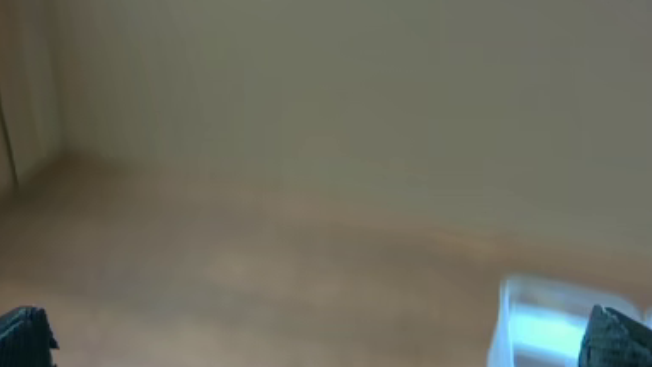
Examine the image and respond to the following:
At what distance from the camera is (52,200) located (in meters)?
0.752

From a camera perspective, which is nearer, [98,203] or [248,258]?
[248,258]

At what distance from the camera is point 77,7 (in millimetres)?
737

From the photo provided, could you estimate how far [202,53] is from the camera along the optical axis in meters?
0.734

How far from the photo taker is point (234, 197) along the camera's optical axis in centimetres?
79.6

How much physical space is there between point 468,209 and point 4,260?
23.33 inches

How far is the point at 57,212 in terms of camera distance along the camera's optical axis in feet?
2.407

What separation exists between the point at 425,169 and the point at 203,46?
342mm

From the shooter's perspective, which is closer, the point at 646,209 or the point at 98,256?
the point at 98,256

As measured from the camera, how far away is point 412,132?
0.730m

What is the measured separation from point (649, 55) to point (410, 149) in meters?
0.300

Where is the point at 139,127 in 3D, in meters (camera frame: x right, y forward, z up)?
(-0.281, 0.825, 0.085)

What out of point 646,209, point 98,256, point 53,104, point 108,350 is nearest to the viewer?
point 108,350

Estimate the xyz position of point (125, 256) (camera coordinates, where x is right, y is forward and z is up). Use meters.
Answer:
(-0.243, 0.677, -0.088)

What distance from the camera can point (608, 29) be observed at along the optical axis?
60.7cm

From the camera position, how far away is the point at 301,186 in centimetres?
81.9

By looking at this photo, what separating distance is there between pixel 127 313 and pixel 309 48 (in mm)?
378

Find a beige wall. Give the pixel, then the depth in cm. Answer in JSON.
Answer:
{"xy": [369, 0], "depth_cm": 64.7}

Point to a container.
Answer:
(523, 340)
